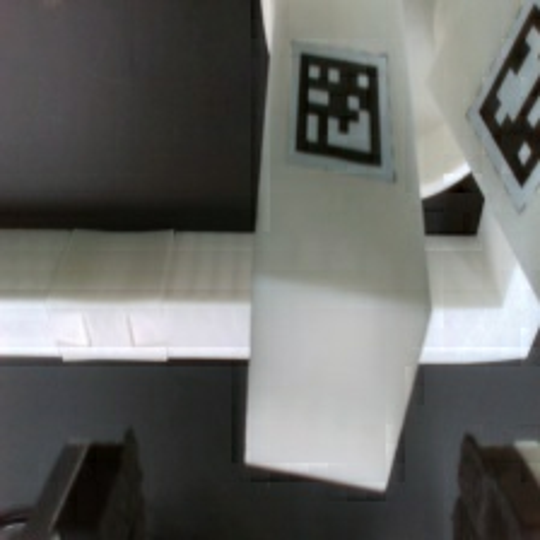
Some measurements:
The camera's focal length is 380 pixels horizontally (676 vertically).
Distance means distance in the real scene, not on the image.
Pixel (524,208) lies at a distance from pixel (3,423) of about 289 mm.
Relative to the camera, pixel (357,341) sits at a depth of 80 mm.
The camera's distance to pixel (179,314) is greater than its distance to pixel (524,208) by 74 mm.
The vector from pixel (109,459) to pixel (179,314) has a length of 95 mm.
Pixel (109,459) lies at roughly 77 mm from the camera.
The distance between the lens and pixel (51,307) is 172 mm.
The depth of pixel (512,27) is 106 mm.
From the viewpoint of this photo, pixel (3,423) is 246 mm away.
